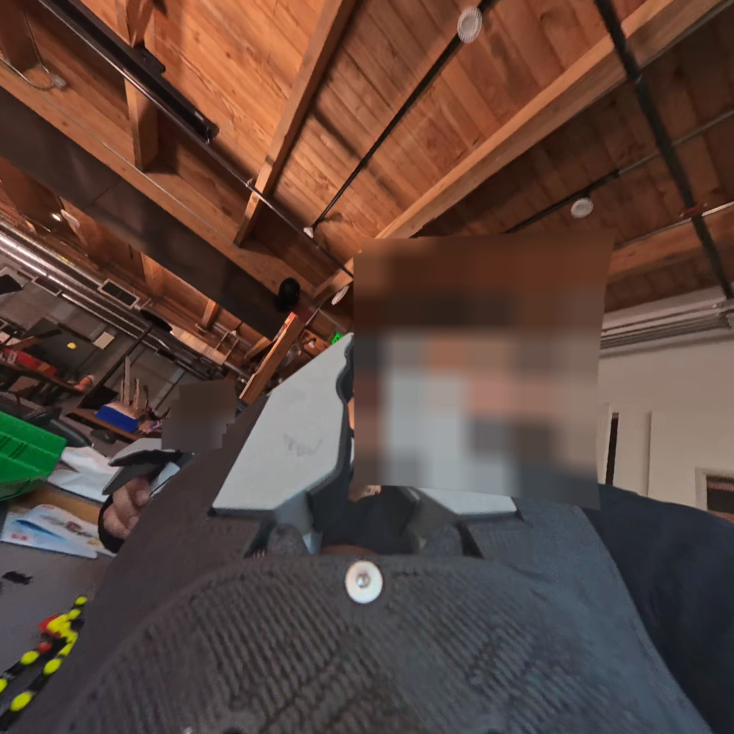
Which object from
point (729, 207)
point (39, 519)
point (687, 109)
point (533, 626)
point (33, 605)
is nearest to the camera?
point (533, 626)

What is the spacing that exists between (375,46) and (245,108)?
132.7cm

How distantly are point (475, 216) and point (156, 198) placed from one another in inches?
143.81

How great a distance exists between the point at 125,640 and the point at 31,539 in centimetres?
54.9

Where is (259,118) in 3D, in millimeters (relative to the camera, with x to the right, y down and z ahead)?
(-956, -2208, 2735)

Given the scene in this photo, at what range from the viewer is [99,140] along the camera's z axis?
340.3 cm

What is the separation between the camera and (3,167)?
4.312m

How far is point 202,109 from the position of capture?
114.12 inches

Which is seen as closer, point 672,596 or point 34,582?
point 672,596

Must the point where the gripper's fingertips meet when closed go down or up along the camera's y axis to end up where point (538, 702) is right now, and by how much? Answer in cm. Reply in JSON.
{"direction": "down", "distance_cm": 5.7}

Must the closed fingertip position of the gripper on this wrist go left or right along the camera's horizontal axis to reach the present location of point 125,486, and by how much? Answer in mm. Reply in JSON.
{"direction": "left", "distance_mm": 267}

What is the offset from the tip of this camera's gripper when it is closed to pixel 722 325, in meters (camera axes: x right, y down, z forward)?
(2.308, -0.254, 1.846)

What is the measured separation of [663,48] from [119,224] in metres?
4.725

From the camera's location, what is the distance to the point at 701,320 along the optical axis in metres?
2.055

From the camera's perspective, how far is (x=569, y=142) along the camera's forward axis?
6.588 ft

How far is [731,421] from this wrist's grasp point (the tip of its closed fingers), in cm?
270.4

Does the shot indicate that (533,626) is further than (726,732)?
No

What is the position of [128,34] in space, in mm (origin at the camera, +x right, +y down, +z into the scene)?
(-1785, -2485, 2302)

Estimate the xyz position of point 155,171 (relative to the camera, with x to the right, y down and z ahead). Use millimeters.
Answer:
(-2517, -2322, 3656)

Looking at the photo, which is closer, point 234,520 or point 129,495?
point 234,520

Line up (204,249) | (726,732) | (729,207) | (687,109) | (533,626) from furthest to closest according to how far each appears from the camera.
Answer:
(204,249) → (729,207) → (687,109) → (726,732) → (533,626)

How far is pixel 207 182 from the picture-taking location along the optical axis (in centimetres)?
369.9

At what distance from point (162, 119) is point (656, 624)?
471.7 cm

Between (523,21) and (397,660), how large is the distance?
264.3 cm

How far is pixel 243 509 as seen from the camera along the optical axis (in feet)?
0.211

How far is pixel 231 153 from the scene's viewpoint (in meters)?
3.186

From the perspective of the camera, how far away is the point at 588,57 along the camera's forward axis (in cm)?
160.1
